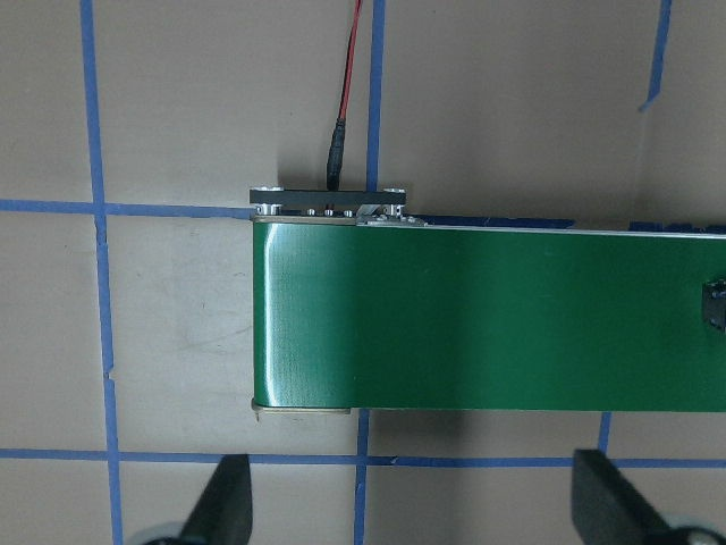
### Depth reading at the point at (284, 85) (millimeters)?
448 mm

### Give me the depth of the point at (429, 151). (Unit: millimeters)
465 mm

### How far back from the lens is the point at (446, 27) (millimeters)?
444 mm

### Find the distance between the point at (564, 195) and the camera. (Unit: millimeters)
478 mm

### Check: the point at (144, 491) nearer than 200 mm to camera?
no

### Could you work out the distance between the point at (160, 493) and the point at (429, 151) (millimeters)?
421 mm

